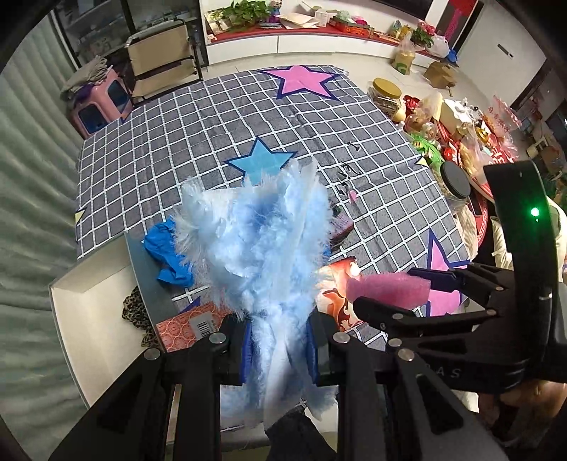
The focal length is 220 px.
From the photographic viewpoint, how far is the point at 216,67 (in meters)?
1.257

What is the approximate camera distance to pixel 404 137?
1.411 ft

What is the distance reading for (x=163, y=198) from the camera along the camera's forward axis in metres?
0.359

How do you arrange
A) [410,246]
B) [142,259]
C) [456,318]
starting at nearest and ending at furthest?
[456,318]
[142,259]
[410,246]

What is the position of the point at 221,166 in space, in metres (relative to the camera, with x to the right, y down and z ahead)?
(-0.107, -0.142, 0.383)

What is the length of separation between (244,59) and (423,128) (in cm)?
151.5

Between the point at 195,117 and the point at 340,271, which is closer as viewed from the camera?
the point at 340,271

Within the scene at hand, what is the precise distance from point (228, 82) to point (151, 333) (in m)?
0.582

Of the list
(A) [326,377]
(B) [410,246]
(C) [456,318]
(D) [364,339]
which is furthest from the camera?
(B) [410,246]

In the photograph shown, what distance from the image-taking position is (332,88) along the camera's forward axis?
47.6 centimetres

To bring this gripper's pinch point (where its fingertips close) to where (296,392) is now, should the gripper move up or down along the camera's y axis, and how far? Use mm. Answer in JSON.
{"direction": "down", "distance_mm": 42}

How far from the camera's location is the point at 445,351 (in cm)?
7.4

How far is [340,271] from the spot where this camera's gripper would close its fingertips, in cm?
16.7

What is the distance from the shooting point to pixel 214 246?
0.279 feet

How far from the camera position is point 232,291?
0.289 feet

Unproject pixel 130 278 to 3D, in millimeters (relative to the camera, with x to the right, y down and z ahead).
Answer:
(-255, 63, 311)

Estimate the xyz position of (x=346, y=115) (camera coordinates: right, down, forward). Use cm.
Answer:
(16.4, -30.6, 44.4)

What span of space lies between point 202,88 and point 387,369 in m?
0.625

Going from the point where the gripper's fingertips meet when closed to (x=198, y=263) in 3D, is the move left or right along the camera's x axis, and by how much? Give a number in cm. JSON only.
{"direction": "left", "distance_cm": 3.4}

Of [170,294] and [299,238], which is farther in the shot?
[170,294]

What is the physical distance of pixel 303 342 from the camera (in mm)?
91

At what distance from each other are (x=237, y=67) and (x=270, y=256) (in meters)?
1.847

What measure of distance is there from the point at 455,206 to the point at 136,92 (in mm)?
1565

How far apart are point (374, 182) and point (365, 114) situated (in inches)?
8.33

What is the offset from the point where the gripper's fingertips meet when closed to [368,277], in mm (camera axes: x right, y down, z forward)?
(80, -4, 49)

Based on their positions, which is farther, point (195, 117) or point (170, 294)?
point (195, 117)

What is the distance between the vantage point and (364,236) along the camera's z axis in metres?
0.361
